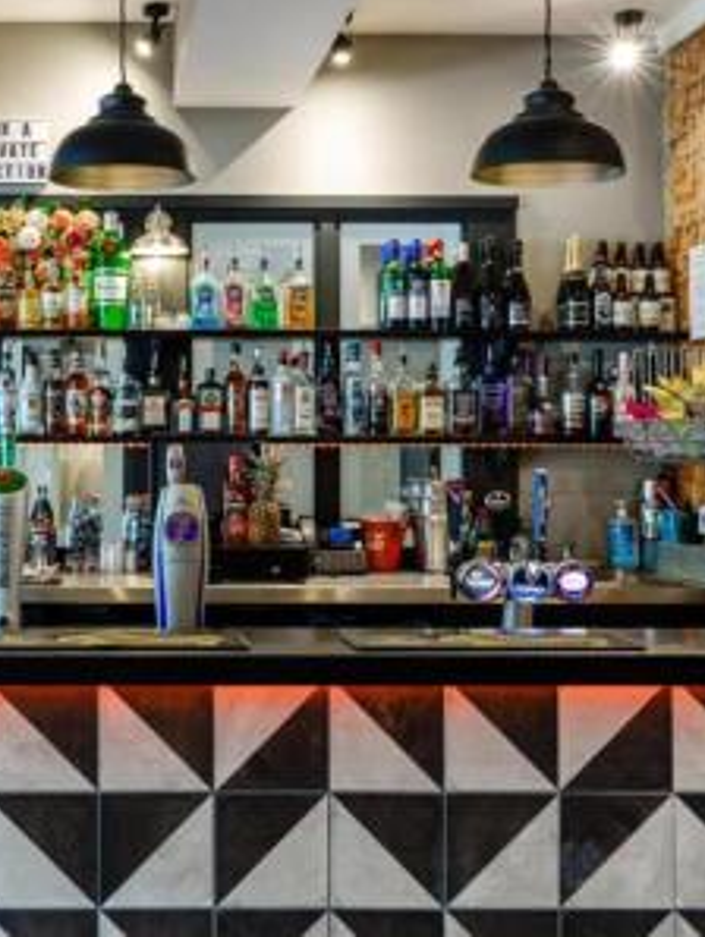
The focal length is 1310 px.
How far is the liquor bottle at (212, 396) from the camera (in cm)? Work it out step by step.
Opposite edges: (211, 367), (211, 432)
Actual size ~ 25.5 cm
Apparent size = 432 - 367 = 65 px
Depth = focal length * actual size / apparent size = 1310 * 25.5 / 65 = 513.9 cm
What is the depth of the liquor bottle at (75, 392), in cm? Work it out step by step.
Opposite edges: (77, 350), (77, 435)
Actual size ~ 33.3 cm
Apparent size = 435 - 350 = 85 px
Depth = focal length * actual size / apparent size = 1310 * 33.3 / 85 = 513.2 cm
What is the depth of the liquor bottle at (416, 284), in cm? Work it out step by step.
Opposite edges: (417, 239), (418, 328)
Actual size ~ 35.1 cm
Apparent size = sqrt((418 - 417)**2 + (328 - 239)**2) = 89 px
Depth = focal length * actual size / apparent size = 1310 * 35.1 / 89 = 516.6 cm
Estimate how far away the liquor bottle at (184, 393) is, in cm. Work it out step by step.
Opposite edges: (182, 364), (185, 433)
Actual size ~ 27.6 cm
Apparent size = sqrt((185 - 182)**2 + (433 - 364)**2) = 69 px
Depth = focal length * actual size / apparent size = 1310 * 27.6 / 69 = 524.0 cm
